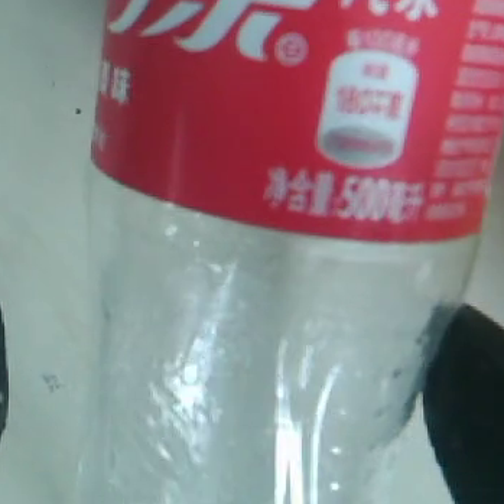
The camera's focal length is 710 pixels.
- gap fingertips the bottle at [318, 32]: 6.3 cm.
